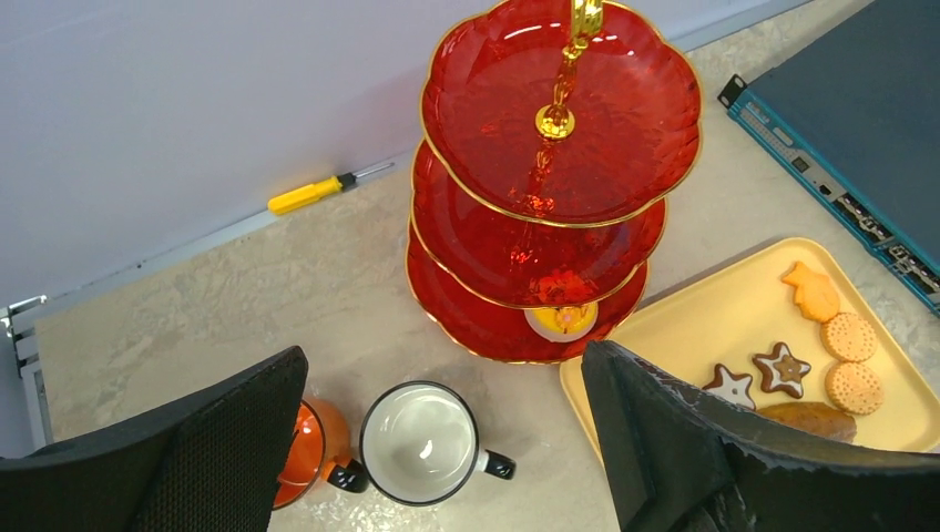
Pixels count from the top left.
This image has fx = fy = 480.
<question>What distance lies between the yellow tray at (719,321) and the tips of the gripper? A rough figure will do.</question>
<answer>approx 41 cm</answer>
